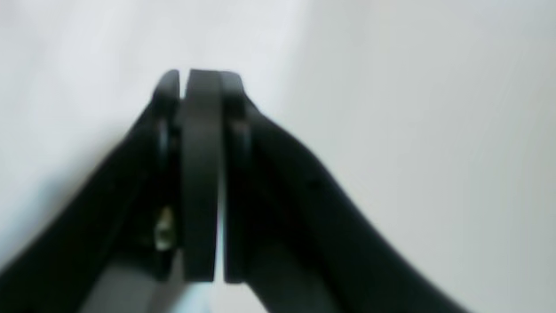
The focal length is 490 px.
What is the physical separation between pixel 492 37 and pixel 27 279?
0.731 ft

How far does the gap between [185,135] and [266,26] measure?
0.132 metres

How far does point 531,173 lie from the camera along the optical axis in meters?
0.194

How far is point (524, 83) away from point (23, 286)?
8.38 inches

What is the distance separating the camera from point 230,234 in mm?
95

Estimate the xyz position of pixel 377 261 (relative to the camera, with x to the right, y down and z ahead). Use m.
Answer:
(0.013, 0.014, 0.068)

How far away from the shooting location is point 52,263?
0.062 m

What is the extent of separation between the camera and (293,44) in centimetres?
21.5

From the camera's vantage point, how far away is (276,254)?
8.2cm

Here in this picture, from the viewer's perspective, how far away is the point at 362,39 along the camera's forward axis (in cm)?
22.2

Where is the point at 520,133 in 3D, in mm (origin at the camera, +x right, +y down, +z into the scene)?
(92, -9, 203)

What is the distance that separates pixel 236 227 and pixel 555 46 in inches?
7.76

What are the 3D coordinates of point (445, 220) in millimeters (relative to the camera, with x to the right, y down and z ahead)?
(57, 22, 179)

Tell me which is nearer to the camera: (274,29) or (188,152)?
(188,152)

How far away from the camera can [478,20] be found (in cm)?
23.5

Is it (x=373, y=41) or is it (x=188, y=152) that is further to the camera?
(x=373, y=41)

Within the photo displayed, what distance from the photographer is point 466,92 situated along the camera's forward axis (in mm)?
212

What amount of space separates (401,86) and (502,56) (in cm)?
5.0

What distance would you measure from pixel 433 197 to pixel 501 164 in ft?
0.105

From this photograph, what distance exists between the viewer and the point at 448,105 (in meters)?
0.207
